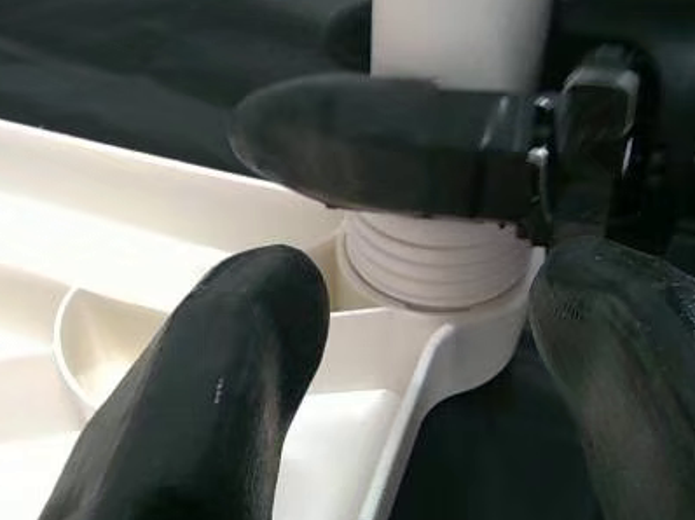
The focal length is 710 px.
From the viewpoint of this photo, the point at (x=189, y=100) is 0.252 metres away.
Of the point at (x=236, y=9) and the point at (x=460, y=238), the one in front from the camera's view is the point at (x=460, y=238).
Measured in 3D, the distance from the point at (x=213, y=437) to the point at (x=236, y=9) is 0.268 metres.
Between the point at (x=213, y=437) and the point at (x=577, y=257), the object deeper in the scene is the point at (x=577, y=257).
